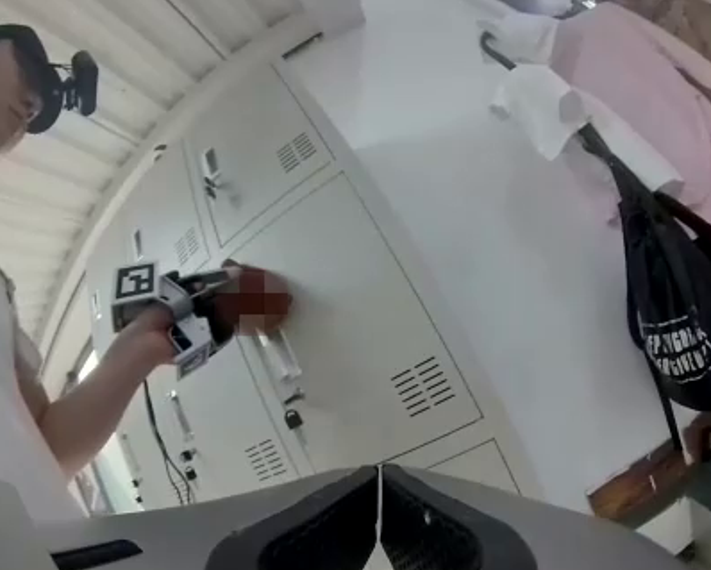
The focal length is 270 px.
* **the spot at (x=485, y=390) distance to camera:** 29.6 cm
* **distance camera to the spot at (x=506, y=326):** 67.7 cm
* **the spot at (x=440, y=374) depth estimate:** 31.9 cm
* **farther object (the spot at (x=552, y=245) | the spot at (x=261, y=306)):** The spot at (x=552, y=245)
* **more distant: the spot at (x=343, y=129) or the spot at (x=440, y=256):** The spot at (x=343, y=129)
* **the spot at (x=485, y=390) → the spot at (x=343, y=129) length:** 106.8 cm
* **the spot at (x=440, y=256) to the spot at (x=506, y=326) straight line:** 27.7 cm
